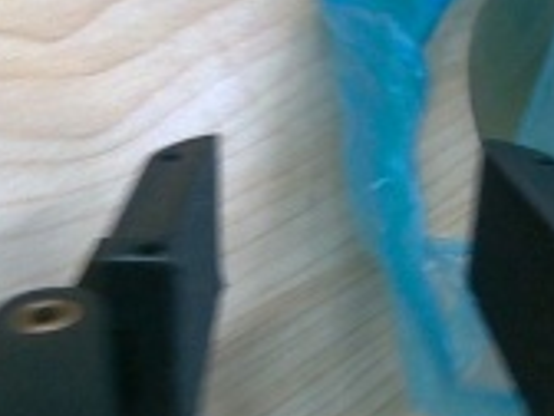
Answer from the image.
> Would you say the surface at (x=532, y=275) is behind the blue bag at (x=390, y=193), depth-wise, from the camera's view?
Nope
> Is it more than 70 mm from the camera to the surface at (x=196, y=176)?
Yep
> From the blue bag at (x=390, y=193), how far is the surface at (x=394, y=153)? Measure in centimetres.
1.1 cm
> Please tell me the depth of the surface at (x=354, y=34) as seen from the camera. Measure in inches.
7.4 in
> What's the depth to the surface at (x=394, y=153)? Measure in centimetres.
17.5 cm
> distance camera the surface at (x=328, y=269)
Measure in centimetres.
15.8 cm
